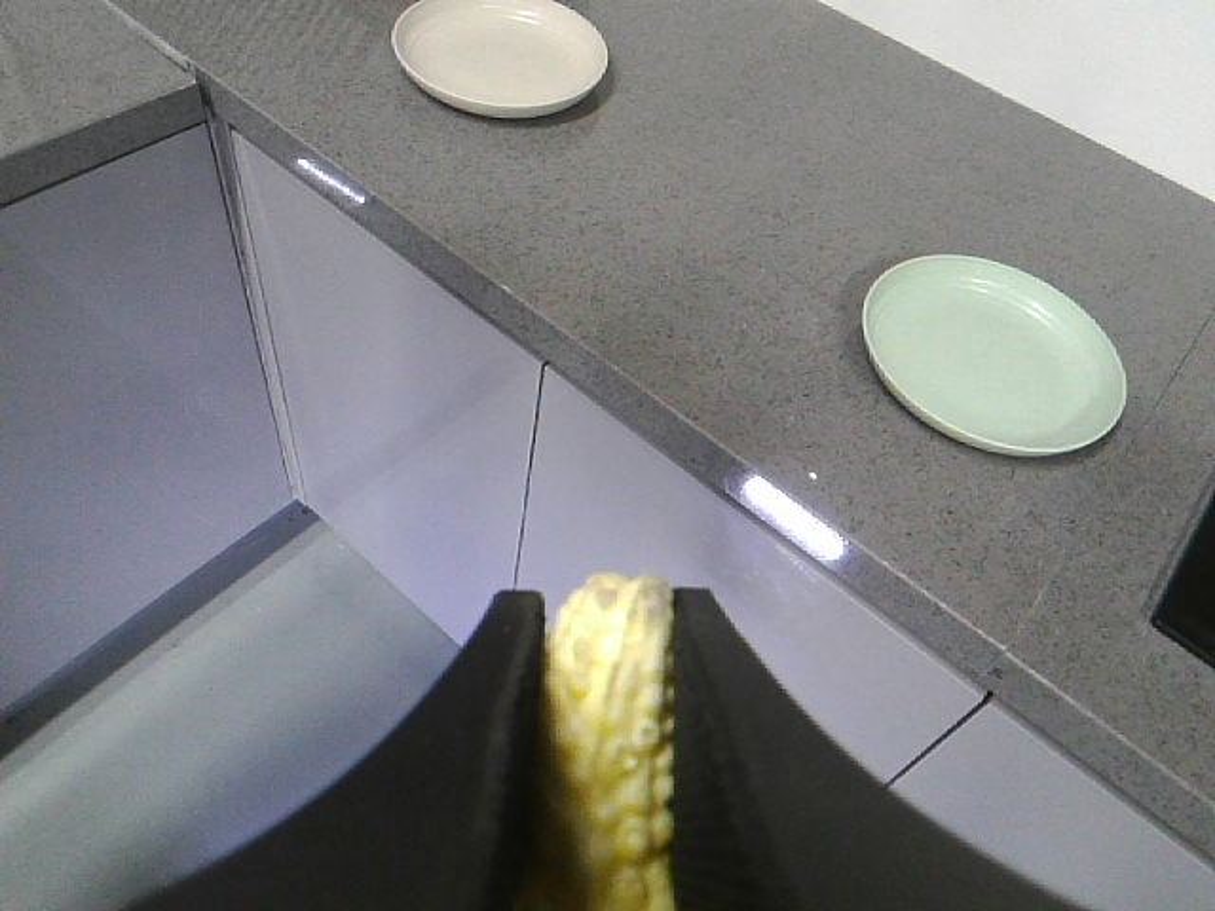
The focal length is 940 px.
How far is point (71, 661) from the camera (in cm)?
120.1
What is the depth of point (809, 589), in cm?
66.6
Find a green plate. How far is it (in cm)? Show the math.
Pixel: (991, 350)
Endpoints: (866, 294), (1119, 420)
Size in pixels = √((1119 − 866)² + (420 − 294)²) = 283 px
True size ≈ 19.7 cm
Depth = focal length × true size / size in pixels = 940 × 19.7 / 283 = 65.4 cm
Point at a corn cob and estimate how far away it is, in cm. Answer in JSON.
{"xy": [612, 743], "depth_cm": 10.2}
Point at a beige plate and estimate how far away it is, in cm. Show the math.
Pixel: (498, 54)
Endpoints: (397, 59), (608, 59)
Size in pixels = 608 − 397 = 211 px
True size ≈ 18.7 cm
Depth = focal length × true size / size in pixels = 940 × 18.7 / 211 = 83.3 cm
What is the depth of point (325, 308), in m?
0.933
